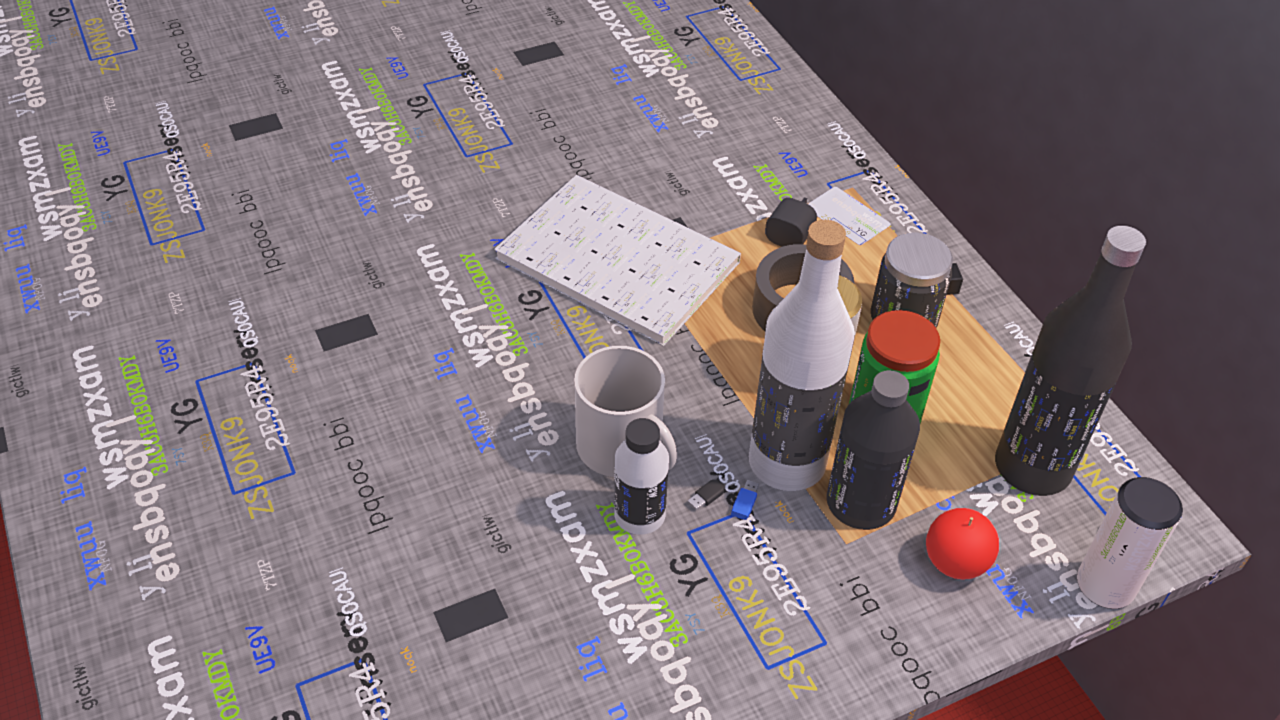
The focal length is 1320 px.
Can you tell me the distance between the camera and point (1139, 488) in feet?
3.615

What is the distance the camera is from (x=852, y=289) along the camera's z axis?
49.78 inches

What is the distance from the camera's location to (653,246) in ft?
4.764

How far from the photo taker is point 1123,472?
1280mm

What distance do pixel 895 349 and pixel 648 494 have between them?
26.6 cm

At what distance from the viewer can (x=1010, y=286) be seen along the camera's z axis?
78.65 inches

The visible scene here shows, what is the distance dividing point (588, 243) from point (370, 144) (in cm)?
32.2

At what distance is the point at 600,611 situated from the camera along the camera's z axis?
3.828 ft

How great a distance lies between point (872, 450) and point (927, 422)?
195 millimetres

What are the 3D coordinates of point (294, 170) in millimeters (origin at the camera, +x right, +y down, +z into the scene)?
(-405, -222, 1546)

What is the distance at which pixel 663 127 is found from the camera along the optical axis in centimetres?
161.2

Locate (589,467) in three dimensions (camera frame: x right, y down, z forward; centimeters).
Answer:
(-4.9, 10.3, 127.0)

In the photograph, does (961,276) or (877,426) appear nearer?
(877,426)

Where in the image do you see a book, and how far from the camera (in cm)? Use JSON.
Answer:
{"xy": [619, 258], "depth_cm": 143.8}

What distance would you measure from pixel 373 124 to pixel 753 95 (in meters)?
0.472

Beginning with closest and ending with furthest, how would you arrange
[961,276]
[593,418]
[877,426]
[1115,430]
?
[877,426], [593,418], [1115,430], [961,276]

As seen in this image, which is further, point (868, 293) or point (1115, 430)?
point (868, 293)

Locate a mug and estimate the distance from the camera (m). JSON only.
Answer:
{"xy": [616, 391], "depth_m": 1.292}

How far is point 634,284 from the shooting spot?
1.413m
